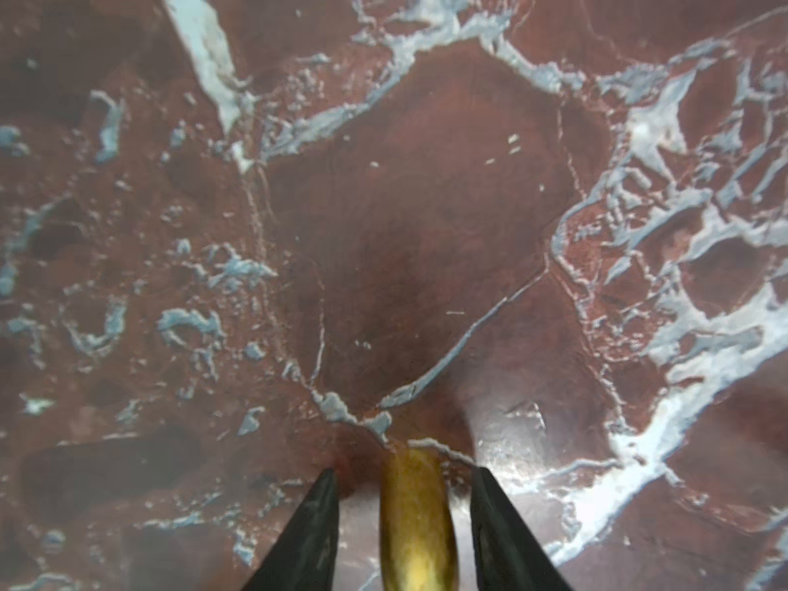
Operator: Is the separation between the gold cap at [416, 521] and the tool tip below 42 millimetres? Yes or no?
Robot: yes
